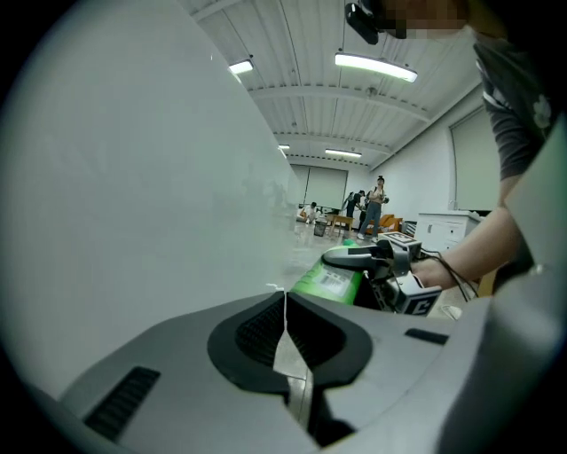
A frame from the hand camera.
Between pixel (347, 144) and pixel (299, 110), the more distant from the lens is pixel (347, 144).
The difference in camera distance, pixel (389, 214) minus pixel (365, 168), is -1.3m.
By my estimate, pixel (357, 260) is 0.2m from the camera.
